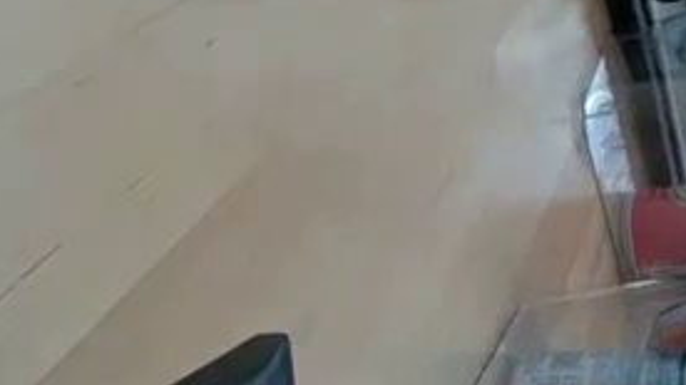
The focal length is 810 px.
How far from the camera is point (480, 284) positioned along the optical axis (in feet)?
1.15

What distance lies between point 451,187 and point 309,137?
0.10m

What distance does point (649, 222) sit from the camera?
577 mm

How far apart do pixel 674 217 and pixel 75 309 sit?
1.622 ft

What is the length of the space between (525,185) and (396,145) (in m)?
0.14

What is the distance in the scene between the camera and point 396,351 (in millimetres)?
284

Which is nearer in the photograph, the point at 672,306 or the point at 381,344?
the point at 381,344

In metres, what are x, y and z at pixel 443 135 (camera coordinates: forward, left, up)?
(0.337, -0.043, 0.024)

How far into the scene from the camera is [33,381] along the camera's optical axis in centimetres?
16.6

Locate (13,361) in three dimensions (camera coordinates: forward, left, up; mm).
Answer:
(163, 62, -33)

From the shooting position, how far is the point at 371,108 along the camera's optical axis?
0.949 feet

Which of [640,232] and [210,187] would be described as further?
[640,232]

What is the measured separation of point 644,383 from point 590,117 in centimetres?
25.7

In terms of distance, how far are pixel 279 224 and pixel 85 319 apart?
0.07 m

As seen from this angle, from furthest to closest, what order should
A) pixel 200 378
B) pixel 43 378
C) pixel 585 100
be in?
pixel 585 100, pixel 43 378, pixel 200 378

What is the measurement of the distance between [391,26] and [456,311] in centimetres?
11.7

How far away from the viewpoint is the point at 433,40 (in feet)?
1.12

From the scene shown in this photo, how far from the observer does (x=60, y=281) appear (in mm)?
175

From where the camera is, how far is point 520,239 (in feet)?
1.30

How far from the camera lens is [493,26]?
1.321ft

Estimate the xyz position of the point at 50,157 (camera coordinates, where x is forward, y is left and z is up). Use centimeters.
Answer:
(17.7, 5.9, 0.7)

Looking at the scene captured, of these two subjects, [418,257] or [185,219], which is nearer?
[185,219]

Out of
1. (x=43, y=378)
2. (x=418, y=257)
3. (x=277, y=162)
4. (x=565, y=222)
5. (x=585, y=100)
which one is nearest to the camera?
(x=43, y=378)
